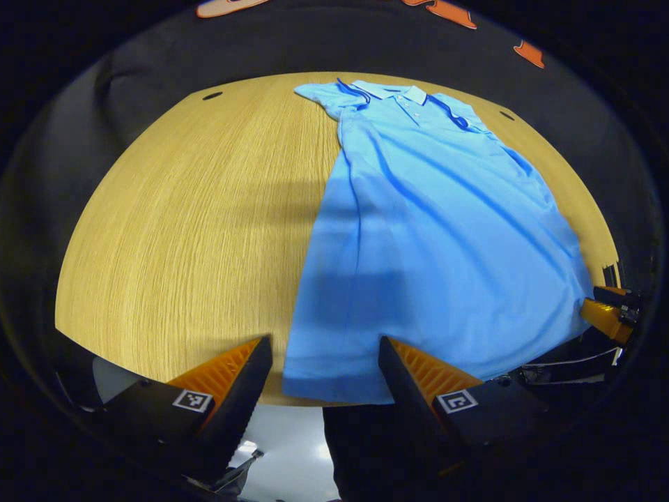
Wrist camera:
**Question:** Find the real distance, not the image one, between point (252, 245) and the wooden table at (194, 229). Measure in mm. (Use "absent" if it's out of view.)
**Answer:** 69 millimeters

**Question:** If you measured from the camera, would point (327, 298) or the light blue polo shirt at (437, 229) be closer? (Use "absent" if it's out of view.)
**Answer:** point (327, 298)

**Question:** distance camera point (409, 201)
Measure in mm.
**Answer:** 196 millimeters

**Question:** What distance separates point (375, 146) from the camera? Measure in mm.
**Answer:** 228 millimeters

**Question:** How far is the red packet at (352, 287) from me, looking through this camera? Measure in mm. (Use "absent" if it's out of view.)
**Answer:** absent

